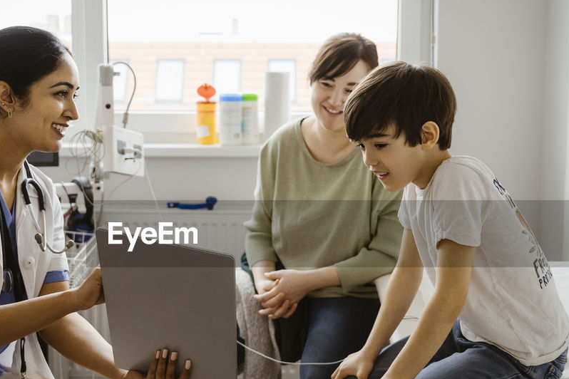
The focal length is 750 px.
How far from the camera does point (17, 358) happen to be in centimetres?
141

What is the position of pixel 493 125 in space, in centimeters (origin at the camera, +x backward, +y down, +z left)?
(-252, -21, -67)

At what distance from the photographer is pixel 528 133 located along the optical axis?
2516 mm

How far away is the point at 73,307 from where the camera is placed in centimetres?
118

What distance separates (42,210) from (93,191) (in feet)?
2.76

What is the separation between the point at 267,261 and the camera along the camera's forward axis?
6.69 feet

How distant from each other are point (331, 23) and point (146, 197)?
0.92m

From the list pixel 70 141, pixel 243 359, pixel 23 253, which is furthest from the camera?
pixel 70 141

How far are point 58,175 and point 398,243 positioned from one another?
4.02ft

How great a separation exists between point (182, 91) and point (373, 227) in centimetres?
109

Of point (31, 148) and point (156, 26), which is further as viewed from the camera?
point (156, 26)

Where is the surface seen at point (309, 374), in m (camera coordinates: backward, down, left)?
(-1.78, 0.44, -0.06)

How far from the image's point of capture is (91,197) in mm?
2311

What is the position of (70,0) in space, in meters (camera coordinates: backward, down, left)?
(-2.67, -0.67, 0.76)

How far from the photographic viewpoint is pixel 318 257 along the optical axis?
79.4 inches

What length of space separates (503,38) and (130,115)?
1.29 m

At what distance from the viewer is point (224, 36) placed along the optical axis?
2771mm

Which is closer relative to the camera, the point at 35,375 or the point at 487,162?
the point at 35,375

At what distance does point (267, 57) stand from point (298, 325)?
46.4 inches

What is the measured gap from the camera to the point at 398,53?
8.89 feet

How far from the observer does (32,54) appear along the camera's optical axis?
4.29 feet

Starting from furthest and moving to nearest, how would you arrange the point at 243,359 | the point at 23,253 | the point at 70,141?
the point at 70,141
the point at 243,359
the point at 23,253

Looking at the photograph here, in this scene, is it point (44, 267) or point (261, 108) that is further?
point (261, 108)
